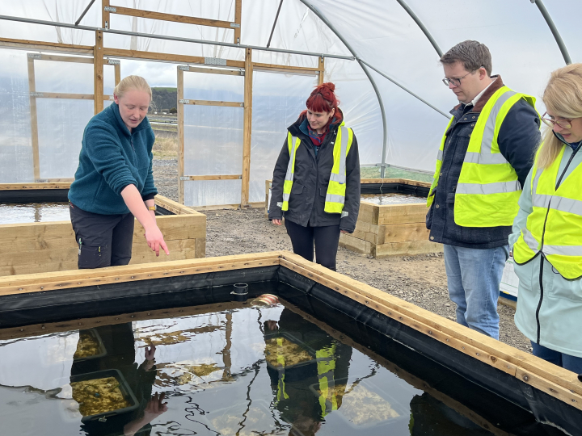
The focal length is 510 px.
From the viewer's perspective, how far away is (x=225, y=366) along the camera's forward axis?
166 centimetres

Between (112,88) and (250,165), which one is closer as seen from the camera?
(112,88)

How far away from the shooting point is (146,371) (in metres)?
1.60

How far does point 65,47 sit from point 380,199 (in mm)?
4285

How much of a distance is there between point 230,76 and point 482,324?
20.1 ft

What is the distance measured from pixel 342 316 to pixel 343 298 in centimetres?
8

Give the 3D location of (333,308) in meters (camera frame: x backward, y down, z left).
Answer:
(-2.17, 0.38, -0.18)

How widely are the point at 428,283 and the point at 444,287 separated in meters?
0.13

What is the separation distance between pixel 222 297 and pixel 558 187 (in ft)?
4.56

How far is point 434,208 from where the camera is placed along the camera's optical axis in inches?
84.3

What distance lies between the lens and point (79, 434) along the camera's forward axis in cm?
124

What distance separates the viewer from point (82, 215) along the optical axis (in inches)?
85.0

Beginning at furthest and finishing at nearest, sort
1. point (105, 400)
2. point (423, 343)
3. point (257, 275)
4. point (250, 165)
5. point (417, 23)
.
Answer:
point (250, 165) > point (417, 23) > point (257, 275) > point (423, 343) > point (105, 400)

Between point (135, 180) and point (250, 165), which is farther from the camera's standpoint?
point (250, 165)

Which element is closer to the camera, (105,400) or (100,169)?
(105,400)

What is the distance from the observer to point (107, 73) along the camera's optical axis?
6571mm

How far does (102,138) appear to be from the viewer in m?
1.96

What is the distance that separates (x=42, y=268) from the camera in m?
3.38

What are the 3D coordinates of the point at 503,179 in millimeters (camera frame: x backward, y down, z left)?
(-1930, -144, -799)

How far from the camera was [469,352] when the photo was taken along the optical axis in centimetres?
160

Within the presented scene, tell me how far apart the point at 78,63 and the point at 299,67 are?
3.18 metres

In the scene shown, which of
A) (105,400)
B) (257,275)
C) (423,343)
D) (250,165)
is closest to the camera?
(105,400)

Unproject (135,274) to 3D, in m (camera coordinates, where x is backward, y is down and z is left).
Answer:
(-2.14, 0.24, 0.65)
